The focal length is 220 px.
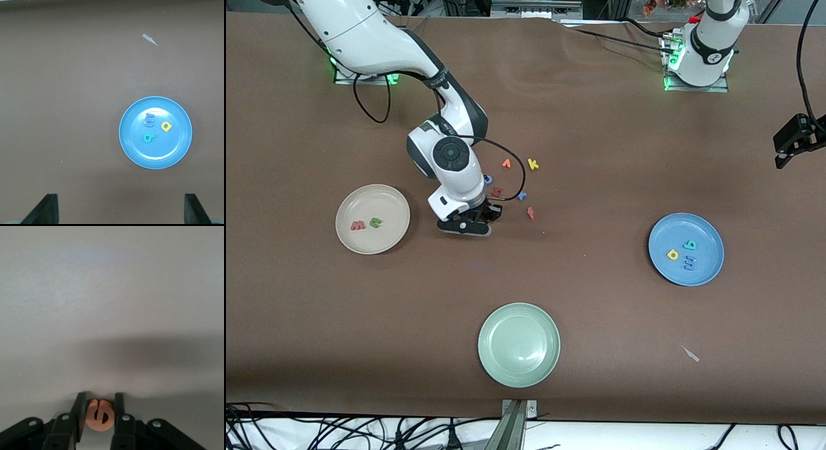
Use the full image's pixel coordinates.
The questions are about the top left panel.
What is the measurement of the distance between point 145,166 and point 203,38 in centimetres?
39.2

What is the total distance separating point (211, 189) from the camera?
1.850ft

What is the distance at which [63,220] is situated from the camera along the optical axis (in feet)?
2.056

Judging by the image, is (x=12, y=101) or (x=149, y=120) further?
(x=12, y=101)

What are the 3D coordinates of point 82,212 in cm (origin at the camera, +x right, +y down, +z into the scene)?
(-8.3, 28.8, 61.9)

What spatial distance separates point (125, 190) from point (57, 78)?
376mm

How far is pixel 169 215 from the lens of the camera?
22.79 inches

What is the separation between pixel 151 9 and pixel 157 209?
1.861 ft

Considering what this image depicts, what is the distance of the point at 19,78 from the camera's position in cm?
66.1

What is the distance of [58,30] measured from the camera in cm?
64.7

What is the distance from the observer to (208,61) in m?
0.577

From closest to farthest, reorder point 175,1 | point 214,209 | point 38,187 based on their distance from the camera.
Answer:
point 214,209, point 175,1, point 38,187

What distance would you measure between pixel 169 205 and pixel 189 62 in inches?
16.03

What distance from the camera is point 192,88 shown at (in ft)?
1.910

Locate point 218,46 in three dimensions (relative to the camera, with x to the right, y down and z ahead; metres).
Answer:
(0.299, -0.185, 0.574)

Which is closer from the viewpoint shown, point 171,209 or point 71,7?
point 171,209

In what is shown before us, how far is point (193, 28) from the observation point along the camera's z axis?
587mm
